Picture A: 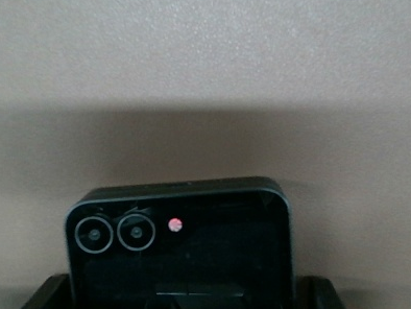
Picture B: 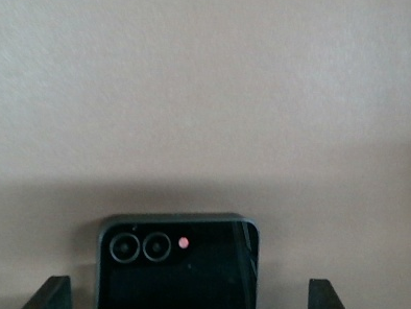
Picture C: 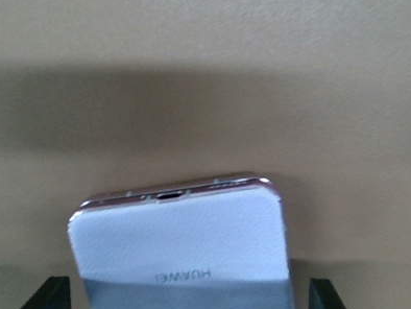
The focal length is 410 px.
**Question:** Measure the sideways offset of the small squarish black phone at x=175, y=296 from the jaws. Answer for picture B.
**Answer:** 0.2 inches to the left.

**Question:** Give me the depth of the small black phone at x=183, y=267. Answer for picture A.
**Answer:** 5.0 inches.

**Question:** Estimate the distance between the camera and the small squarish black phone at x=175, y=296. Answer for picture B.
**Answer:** 6.4 inches.

